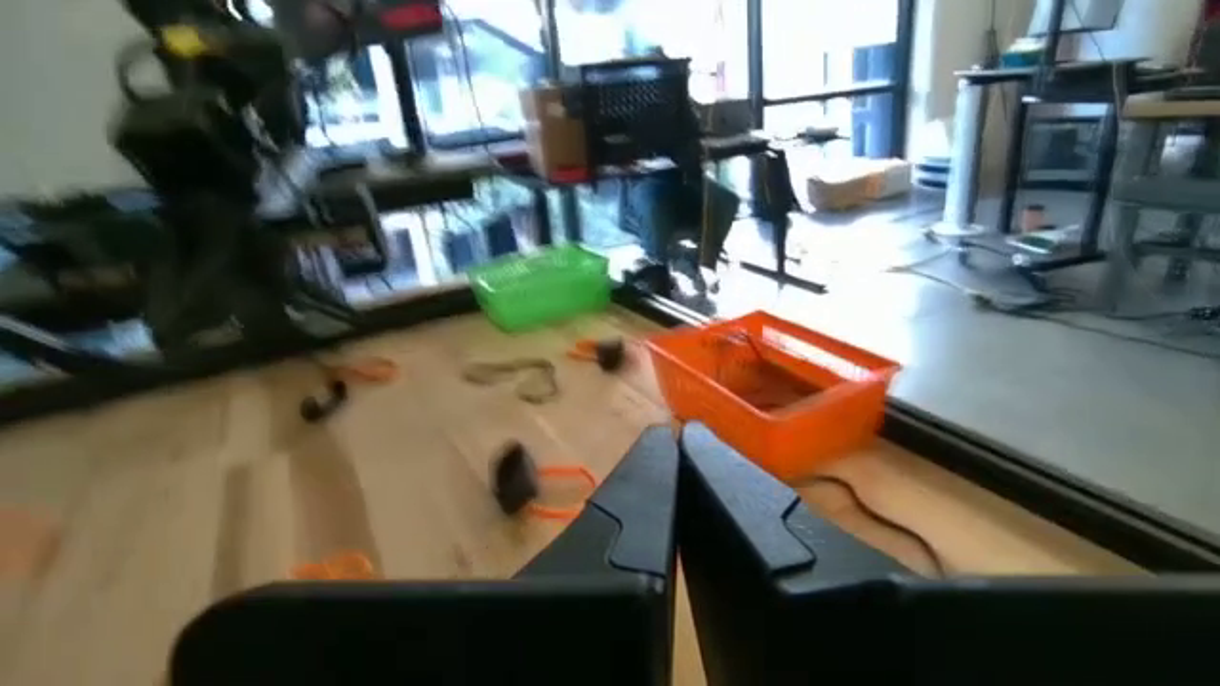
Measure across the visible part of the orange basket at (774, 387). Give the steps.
True span: about 16.9 cm
Opposite edges: (644, 344), (873, 433)
Apparent span = sqrt((873 - 644)^2 + (433 - 344)^2) = 246 px
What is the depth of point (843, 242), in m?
3.95
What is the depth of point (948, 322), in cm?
269.6
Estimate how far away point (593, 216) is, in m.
3.50
